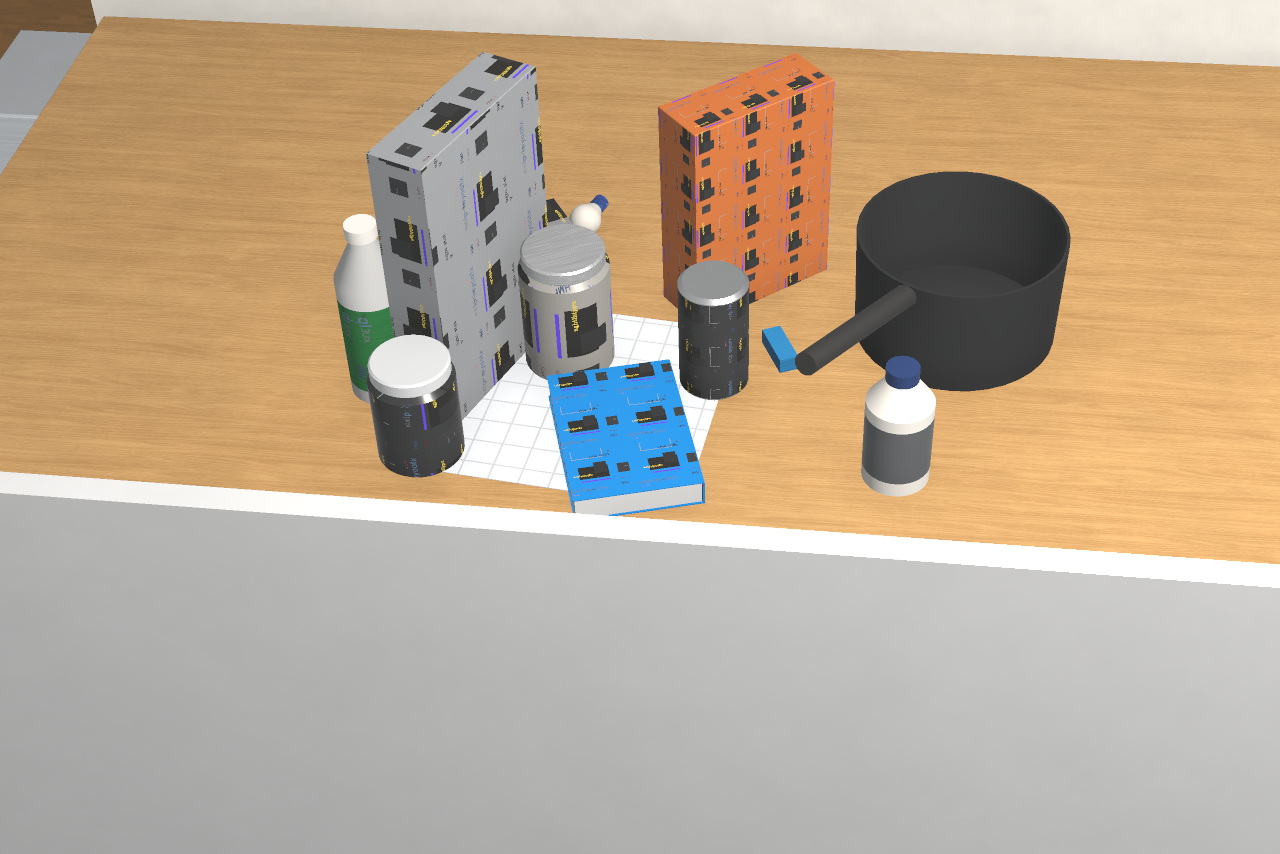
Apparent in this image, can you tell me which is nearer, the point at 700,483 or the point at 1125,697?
the point at 1125,697

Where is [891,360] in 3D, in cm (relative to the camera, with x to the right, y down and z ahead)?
(21.8, -5.8, 169.2)

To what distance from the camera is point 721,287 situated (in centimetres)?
178.1

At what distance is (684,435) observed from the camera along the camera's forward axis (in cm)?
177.7

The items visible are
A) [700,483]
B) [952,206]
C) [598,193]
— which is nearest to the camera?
[700,483]

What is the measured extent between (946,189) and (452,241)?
517 mm

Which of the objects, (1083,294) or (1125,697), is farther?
(1083,294)

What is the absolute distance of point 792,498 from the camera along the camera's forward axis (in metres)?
1.75

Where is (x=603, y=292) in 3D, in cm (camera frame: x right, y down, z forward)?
(-3.4, -12.5, 181.8)

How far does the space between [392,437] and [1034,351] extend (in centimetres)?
60.8

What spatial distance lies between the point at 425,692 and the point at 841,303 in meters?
0.74

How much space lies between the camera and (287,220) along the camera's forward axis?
2.09m

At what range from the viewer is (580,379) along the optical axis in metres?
1.84

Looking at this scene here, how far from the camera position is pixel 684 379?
184.9cm

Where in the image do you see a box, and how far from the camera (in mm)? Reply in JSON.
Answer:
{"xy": [463, 217], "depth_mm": 1722}

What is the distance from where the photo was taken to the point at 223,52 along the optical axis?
7.699 feet

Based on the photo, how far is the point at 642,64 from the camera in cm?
229.6

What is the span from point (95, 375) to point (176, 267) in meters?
0.18
